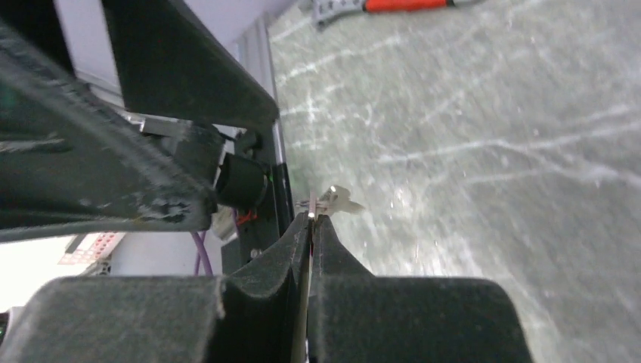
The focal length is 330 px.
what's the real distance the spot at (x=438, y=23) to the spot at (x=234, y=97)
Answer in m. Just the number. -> 0.250
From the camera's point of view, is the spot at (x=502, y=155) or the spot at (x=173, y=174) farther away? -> spot at (x=502, y=155)
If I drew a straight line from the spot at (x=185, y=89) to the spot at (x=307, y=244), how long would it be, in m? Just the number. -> 0.098
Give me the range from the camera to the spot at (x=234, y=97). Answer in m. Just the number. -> 0.152
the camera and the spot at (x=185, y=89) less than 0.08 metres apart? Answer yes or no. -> no
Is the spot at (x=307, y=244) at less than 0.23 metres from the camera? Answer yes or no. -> yes
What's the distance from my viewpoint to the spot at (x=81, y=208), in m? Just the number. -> 0.084
